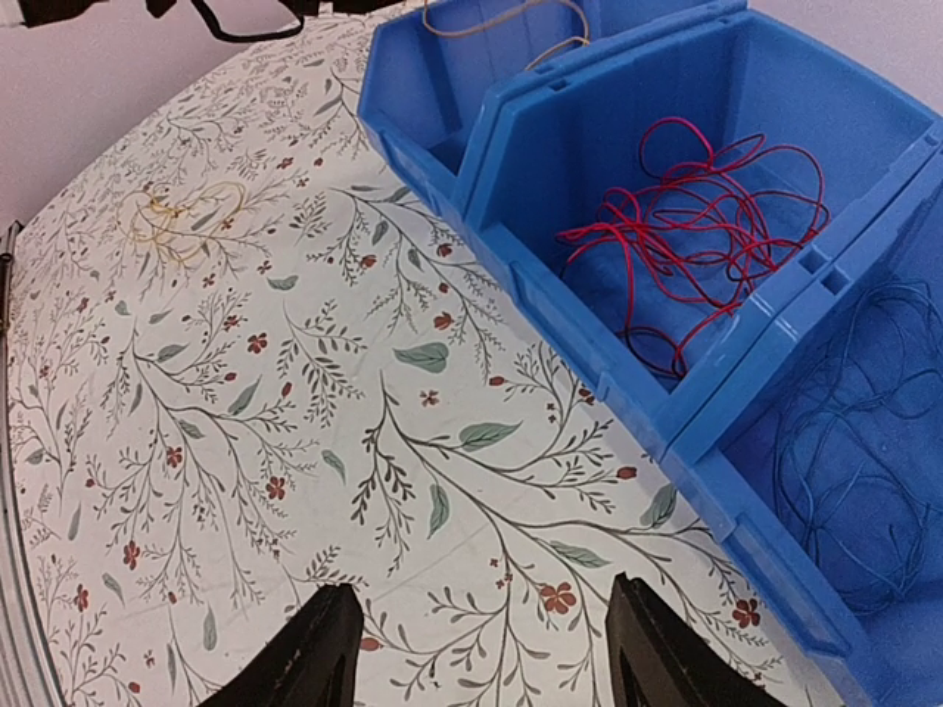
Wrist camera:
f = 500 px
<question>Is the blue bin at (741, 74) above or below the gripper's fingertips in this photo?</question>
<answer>Above.</answer>
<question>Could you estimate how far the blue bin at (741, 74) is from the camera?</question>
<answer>267 millimeters.</answer>
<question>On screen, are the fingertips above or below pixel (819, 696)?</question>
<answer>Above.</answer>
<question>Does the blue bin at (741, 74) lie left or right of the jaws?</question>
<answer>Right.</answer>
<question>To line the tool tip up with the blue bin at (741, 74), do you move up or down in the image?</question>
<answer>Up.</answer>
